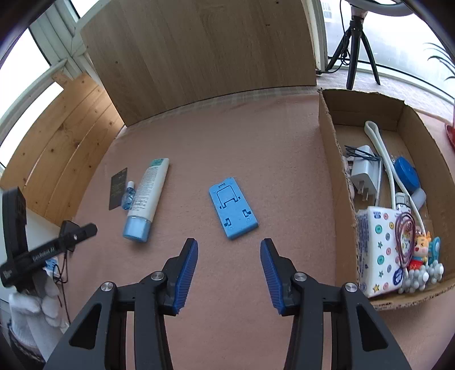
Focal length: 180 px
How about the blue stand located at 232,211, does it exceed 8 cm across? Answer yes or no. No.
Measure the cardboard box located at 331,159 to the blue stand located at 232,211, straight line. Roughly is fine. About 13 cm.
